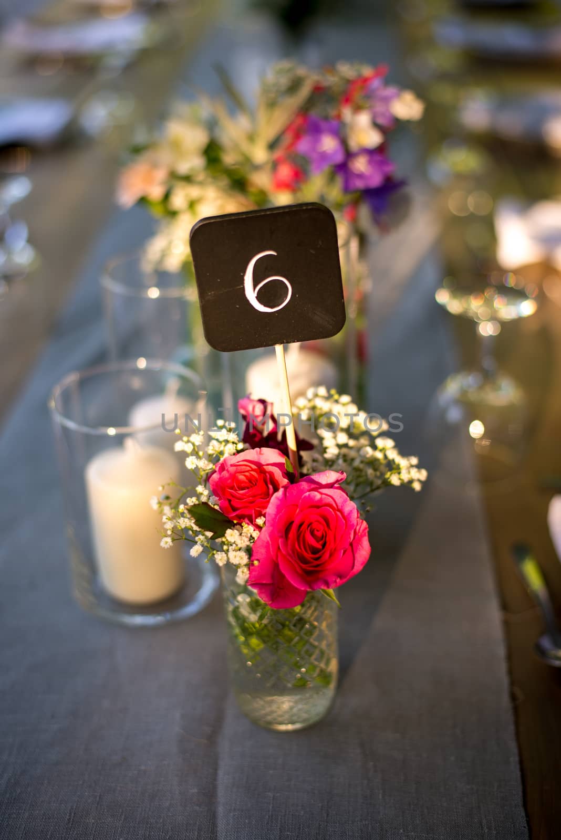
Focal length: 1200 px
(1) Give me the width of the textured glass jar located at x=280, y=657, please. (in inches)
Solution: Around 2.8 inches across.
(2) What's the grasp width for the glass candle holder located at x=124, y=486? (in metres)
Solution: 0.089 metres
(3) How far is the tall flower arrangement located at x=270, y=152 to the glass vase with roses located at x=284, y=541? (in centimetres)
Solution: Around 42.2 centimetres, point to point.
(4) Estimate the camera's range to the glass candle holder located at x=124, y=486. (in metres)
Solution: That's 0.830 metres.
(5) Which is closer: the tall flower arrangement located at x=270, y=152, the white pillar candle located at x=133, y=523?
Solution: Closer: the white pillar candle
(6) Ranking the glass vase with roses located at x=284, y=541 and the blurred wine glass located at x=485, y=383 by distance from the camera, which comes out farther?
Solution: Probably the blurred wine glass.
